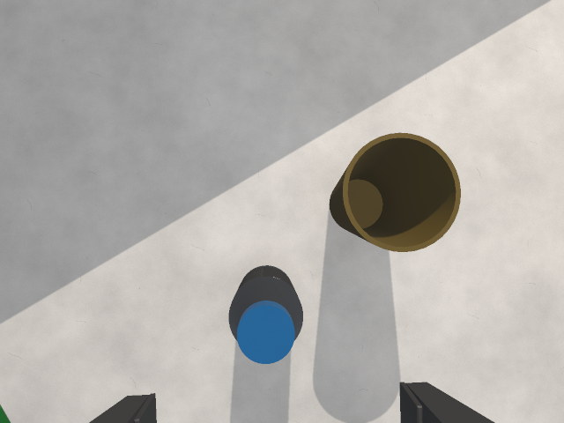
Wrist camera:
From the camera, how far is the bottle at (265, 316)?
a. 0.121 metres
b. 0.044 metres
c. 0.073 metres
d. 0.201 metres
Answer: d. 0.201 metres
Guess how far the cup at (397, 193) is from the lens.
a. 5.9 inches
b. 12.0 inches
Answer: b. 12.0 inches
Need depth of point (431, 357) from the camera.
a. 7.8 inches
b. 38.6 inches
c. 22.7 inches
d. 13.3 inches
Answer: d. 13.3 inches
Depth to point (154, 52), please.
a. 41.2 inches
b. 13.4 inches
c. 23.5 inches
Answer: b. 13.4 inches
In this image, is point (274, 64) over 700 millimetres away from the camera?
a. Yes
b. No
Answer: b. No
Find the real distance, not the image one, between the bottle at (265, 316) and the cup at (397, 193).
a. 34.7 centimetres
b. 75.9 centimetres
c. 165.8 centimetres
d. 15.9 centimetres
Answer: d. 15.9 centimetres
